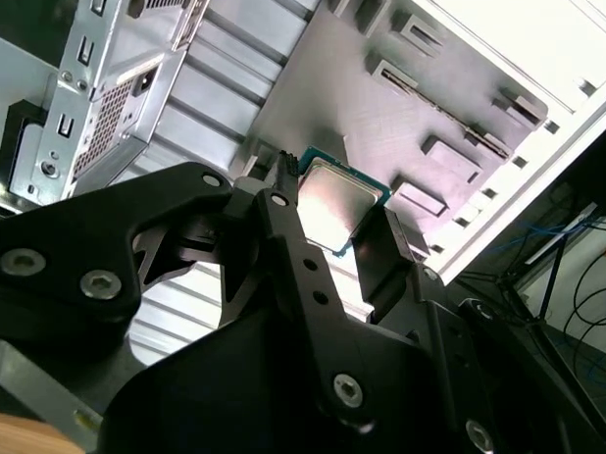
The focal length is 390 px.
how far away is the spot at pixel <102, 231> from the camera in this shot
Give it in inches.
approx. 3.1 inches

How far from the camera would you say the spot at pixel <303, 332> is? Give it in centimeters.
approx. 7.3 centimeters

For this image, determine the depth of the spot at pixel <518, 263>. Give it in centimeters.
approx. 136.1 centimeters

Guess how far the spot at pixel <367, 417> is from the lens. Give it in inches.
approx. 2.5 inches

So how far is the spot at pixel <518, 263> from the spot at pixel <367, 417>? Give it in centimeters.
approx. 150.2 centimeters

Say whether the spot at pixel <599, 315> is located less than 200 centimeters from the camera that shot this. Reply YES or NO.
YES

